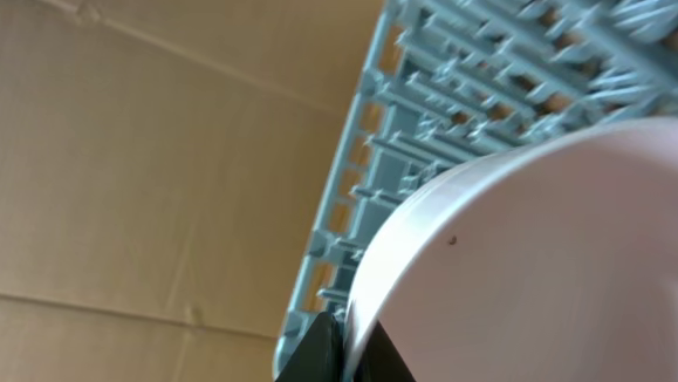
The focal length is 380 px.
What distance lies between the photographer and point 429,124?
43.4cm

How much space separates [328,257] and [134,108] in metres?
0.340

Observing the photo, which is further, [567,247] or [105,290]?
[105,290]

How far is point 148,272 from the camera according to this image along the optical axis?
552 millimetres

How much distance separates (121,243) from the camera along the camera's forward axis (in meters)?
0.535

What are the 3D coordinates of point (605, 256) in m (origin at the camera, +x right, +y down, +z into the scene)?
(0.088, 0.022, 0.124)

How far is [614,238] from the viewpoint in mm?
120

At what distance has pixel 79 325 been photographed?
1.738 ft

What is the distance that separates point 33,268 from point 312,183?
40.1 centimetres

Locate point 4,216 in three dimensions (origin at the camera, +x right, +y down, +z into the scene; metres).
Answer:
(-0.431, 0.033, 0.485)

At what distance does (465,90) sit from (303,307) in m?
0.284

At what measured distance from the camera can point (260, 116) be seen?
1.901 feet

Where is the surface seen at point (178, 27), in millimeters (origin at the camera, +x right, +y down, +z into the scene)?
(-221, -225, 526)

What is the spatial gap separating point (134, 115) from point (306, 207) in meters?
0.281

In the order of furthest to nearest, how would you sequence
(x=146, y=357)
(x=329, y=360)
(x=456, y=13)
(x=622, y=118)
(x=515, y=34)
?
(x=146, y=357), (x=456, y=13), (x=515, y=34), (x=622, y=118), (x=329, y=360)

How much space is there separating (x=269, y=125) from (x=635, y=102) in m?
0.462

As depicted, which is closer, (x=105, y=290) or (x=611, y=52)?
(x=611, y=52)

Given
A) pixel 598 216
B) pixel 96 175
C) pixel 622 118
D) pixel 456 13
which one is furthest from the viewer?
pixel 96 175

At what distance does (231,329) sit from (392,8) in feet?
1.697

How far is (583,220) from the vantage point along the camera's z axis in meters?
0.119

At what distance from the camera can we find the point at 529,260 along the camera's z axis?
12.8cm

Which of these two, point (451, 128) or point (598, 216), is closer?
point (598, 216)

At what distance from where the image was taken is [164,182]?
54.5cm
